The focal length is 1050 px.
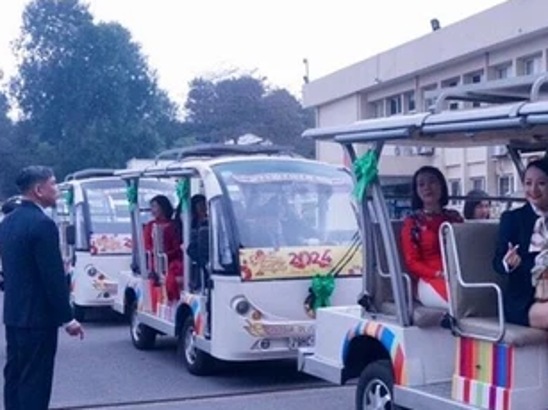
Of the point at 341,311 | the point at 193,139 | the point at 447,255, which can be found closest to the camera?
the point at 447,255

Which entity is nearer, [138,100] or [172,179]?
[172,179]

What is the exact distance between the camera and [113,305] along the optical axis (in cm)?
1698

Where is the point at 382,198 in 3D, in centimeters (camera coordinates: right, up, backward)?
(77, 4, -742)

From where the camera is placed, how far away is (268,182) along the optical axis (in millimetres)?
11020

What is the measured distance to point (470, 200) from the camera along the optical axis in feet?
27.9

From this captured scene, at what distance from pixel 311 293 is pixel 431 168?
10.1 feet

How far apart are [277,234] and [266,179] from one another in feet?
2.26

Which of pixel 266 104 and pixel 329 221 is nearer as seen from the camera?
pixel 329 221

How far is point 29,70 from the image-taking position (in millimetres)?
63594

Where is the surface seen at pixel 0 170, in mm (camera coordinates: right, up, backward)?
(-15814, 2085, -64651)

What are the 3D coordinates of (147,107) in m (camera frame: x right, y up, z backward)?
(-7.45, 5.83, -64.34)

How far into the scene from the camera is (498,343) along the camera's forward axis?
6196mm

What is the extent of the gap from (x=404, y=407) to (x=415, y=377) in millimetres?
216

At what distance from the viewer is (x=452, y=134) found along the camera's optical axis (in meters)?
6.88

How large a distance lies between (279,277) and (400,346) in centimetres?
334

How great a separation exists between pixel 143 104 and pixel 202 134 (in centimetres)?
392

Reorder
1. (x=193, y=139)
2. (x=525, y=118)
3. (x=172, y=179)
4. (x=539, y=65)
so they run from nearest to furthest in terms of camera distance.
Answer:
1. (x=525, y=118)
2. (x=172, y=179)
3. (x=539, y=65)
4. (x=193, y=139)

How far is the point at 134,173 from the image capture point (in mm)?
13809

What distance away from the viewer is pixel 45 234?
7717 millimetres

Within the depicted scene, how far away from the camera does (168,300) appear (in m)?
12.4

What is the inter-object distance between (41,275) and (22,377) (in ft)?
2.37

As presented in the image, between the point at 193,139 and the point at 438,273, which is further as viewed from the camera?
the point at 193,139
